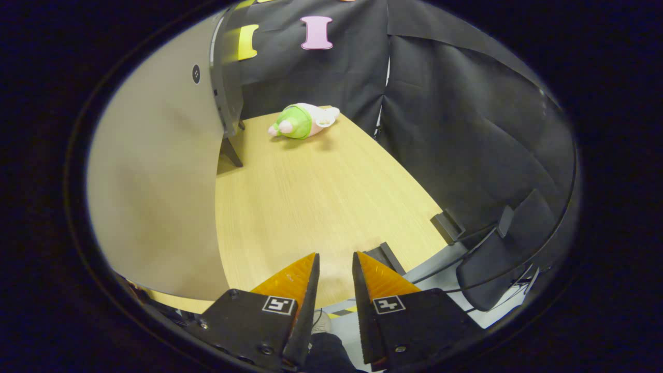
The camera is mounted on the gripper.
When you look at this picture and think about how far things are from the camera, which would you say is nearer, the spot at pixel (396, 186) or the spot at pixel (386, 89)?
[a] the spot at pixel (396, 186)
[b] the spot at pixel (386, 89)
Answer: a
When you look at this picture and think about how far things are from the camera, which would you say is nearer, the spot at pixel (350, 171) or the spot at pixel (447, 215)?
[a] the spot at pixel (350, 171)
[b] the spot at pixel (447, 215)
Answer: b
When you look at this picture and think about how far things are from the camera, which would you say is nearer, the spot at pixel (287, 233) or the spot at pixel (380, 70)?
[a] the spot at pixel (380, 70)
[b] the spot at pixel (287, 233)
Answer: b
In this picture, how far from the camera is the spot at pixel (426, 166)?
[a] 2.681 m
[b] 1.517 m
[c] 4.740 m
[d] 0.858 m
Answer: d
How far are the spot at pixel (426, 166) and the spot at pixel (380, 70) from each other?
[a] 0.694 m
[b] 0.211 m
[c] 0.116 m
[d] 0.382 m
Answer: a
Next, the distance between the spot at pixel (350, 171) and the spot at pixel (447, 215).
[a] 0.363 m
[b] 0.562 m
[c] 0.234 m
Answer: c
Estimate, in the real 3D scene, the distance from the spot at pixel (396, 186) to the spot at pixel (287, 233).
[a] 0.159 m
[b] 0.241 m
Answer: b
